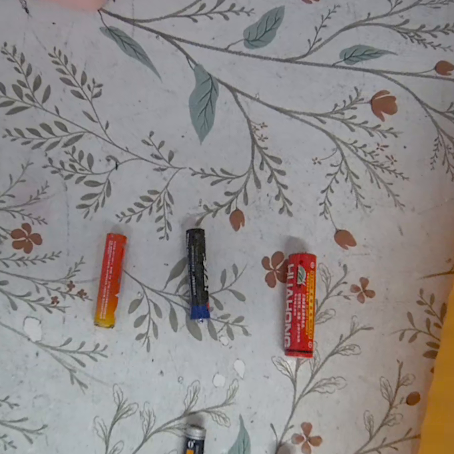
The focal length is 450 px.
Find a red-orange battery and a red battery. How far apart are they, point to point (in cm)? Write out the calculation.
Red-orange battery: pixel (113, 258), depth ~ 21.9 cm
Red battery: pixel (300, 288), depth ~ 22.0 cm
Difference in the image plane ~ 9.2 cm
Depth difference = 22.0 - 21.9 = 0.1 cm
Distance = sqrt(difference in the image plane**2 + depth difference**2) = sqrt(9.2**2 + 0.1**2) = 9.2 cm
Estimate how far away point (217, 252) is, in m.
0.232
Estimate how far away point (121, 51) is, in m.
0.242
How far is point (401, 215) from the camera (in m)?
0.239
